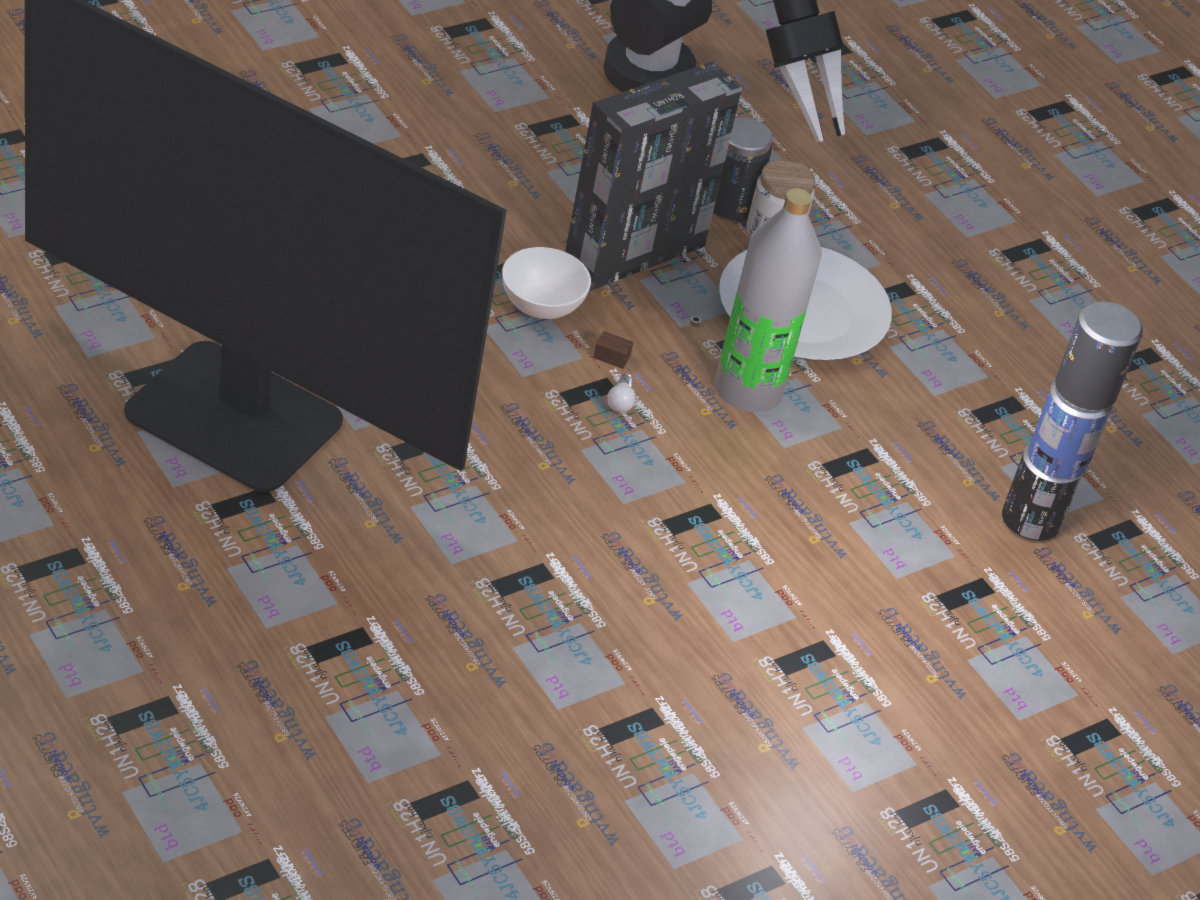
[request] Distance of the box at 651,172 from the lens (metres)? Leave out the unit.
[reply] 3.3
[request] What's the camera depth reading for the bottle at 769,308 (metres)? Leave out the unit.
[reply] 3.2
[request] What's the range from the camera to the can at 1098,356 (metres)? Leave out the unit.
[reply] 3.0
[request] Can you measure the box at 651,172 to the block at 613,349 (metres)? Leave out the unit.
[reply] 0.2
